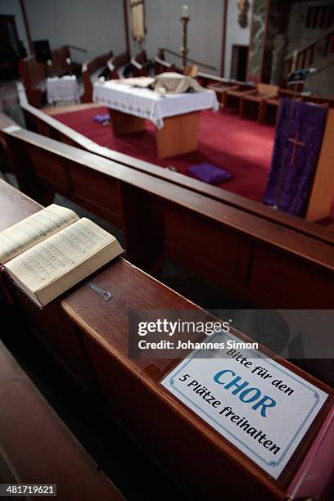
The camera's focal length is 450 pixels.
Question: For my depth test, please say which of the book page located at [58, 254] and the white sign located at [248, 399] is the farther object.
Answer: The book page.

Question: For my depth test, please say which of point [262, 273] and point [215, 408] is the farther object.
Answer: Point [262, 273].

Question: For my depth test, please say which of point [282, 398] and point [326, 255] is the farther object.
Answer: Point [326, 255].

Question: Taking depth into account, what's the distance between the book page located at [58, 254] and the white sign located at [248, 399]?
Answer: 34.6 centimeters.

Question: Give an estimate of the distance between point [326, 255] and point [262, 273].
Answer: 14.3 centimeters.

Question: Measure how far point [215, 408] and point [282, 398] are from each other.
Answer: 8.5 centimeters.

